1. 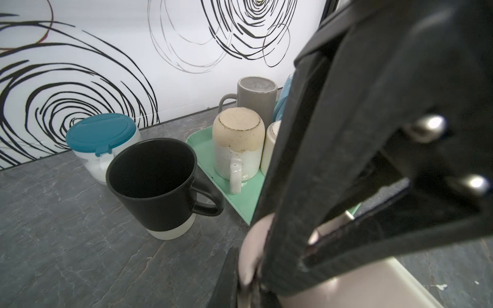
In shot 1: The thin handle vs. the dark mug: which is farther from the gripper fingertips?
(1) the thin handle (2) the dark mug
(2) the dark mug

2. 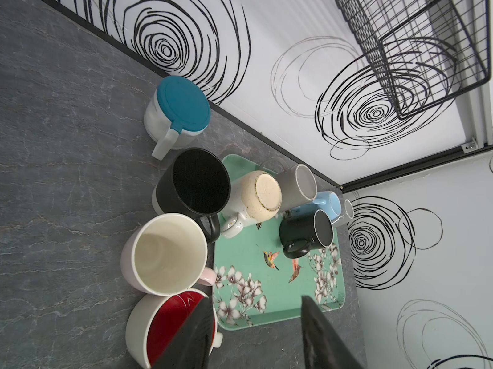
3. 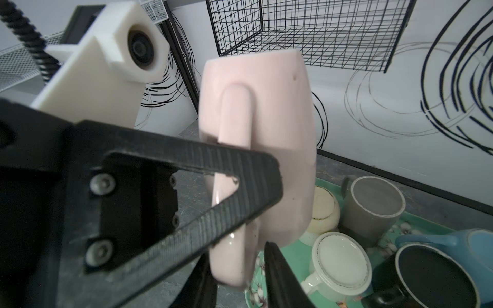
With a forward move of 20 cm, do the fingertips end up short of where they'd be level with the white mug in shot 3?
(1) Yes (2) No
(2) No

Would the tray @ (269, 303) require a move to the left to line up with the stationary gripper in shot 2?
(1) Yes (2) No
(1) Yes

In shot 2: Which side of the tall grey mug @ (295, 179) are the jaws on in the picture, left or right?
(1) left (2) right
(1) left

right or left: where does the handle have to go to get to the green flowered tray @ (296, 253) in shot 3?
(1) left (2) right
(1) left

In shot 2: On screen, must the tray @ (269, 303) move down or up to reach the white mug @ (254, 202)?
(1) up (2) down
(1) up

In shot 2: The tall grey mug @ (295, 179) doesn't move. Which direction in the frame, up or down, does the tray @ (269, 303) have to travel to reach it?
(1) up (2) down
(1) up

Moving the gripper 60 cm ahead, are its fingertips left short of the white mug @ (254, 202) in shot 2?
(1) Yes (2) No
(2) No

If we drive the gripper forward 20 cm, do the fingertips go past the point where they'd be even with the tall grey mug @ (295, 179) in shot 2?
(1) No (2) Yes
(1) No

